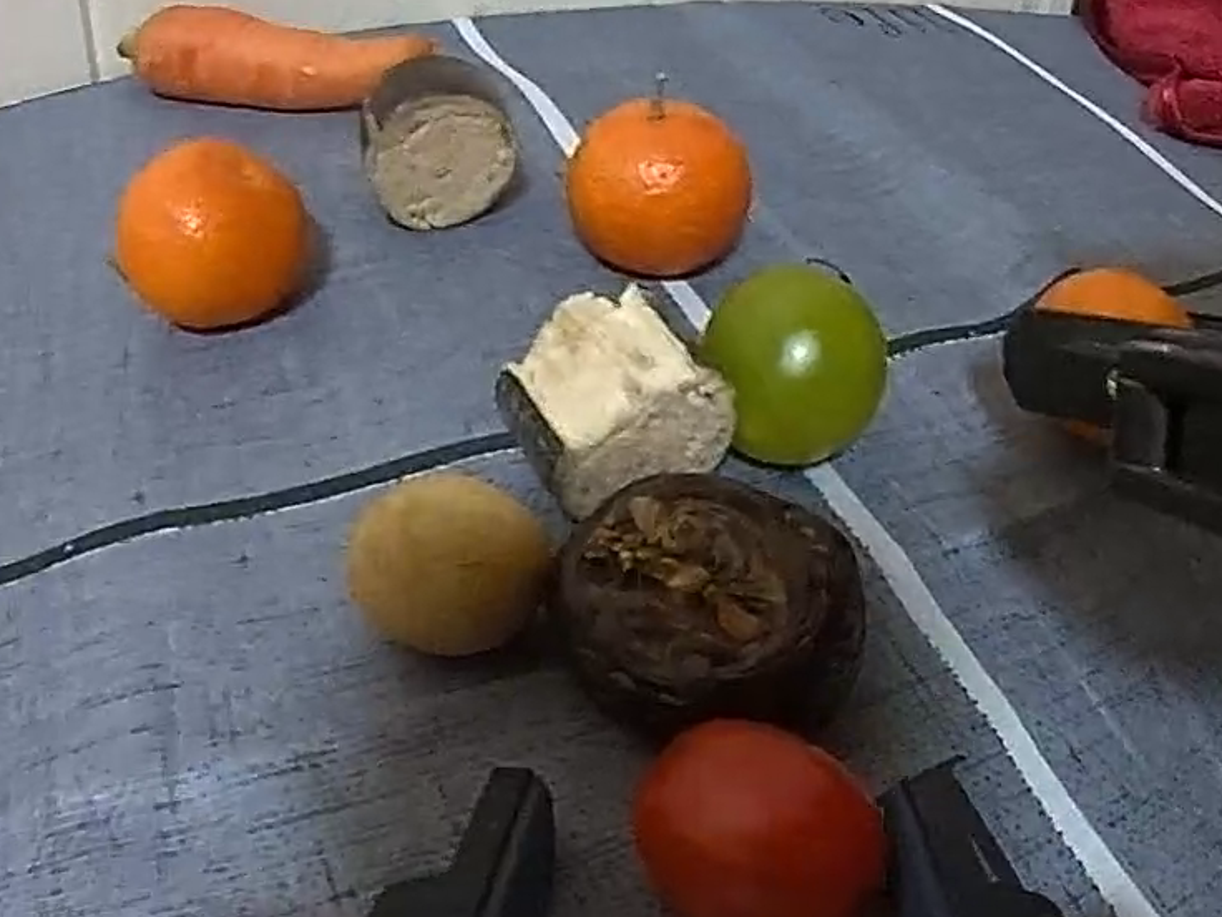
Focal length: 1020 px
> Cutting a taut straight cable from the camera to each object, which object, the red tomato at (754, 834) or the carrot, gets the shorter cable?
the red tomato
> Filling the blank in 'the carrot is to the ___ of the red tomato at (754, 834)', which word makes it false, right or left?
right
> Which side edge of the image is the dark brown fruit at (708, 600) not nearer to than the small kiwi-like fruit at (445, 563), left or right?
left
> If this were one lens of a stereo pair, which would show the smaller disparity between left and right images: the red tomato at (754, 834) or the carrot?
the carrot
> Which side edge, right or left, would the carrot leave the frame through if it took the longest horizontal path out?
right
